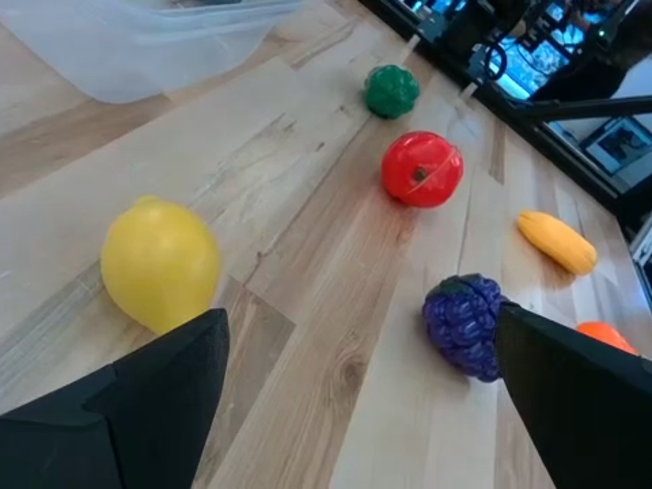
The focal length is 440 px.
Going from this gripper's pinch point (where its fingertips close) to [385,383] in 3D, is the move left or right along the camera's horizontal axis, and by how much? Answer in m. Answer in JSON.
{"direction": "right", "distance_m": 0.022}

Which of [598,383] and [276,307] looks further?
[276,307]

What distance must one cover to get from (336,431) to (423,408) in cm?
5.9

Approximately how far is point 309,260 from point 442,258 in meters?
0.12

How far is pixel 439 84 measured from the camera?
60.4 cm

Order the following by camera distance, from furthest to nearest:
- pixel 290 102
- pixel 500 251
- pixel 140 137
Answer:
pixel 500 251, pixel 290 102, pixel 140 137

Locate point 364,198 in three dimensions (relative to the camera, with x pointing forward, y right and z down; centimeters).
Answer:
(32.3, 2.8, -3.3)

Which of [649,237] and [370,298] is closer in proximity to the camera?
[370,298]

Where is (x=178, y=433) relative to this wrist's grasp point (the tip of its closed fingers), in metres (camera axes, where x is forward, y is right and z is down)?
(-0.031, -0.035, 0.014)

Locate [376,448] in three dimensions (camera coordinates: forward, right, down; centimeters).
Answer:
(20.1, 2.3, 9.4)

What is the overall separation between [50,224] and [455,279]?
0.21 meters

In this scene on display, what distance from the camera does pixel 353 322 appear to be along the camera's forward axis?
24.1cm

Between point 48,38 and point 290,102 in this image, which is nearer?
point 48,38

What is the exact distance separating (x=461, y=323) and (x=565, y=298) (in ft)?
0.74

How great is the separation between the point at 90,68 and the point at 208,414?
20.1cm

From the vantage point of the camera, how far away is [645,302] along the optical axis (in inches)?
20.93

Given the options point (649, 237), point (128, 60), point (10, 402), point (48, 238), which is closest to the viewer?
point (10, 402)

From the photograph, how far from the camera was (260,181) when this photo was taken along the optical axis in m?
0.27

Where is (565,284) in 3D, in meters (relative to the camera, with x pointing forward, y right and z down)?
(0.431, 0.234, 0.039)

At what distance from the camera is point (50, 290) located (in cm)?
16.4

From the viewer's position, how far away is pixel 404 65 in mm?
567

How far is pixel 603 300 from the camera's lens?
1.505ft

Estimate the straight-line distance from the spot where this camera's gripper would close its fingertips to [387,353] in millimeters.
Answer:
140

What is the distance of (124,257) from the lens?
0.501ft

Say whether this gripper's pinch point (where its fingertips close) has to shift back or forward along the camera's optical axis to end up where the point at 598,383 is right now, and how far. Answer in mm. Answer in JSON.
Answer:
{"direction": "back", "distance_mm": 39}

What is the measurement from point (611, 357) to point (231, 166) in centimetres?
22.7

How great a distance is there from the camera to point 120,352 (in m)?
0.16
